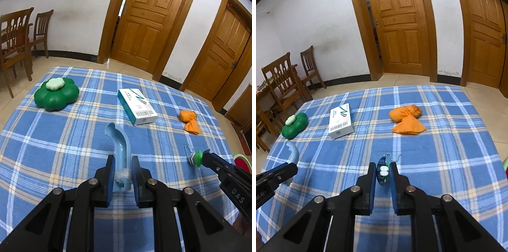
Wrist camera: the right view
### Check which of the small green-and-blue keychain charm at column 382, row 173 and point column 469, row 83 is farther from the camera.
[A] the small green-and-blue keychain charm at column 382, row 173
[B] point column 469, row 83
B

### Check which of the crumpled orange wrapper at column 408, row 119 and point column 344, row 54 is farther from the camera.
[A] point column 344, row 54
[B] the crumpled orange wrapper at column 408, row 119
A

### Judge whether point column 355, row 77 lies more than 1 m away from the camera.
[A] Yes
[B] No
A

